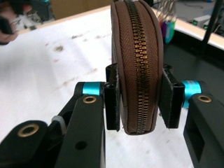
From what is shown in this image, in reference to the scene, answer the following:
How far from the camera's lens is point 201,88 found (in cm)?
8.1

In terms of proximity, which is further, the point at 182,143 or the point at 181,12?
the point at 181,12

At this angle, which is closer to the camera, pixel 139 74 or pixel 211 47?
pixel 139 74

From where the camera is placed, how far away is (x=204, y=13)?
6.321 ft

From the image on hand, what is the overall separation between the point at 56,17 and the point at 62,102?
1768 millimetres

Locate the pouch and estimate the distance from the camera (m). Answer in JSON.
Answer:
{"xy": [136, 66], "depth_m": 0.090}

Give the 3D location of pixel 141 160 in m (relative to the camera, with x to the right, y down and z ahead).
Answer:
(0.038, 0.100, 0.196)

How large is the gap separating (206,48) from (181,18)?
1.896 meters

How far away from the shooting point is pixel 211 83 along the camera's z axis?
26.9 cm

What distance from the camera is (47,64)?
14.78 inches

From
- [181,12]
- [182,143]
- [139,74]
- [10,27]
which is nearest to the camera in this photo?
[139,74]

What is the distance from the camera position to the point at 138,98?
0.319 ft

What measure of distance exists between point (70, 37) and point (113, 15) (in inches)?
15.48

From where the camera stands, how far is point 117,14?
100 millimetres

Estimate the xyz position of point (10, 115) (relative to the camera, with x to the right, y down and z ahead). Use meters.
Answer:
(-0.174, 0.055, 0.279)

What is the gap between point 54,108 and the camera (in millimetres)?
278

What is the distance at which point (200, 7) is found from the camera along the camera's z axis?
209.0 centimetres

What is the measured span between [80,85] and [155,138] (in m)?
0.165
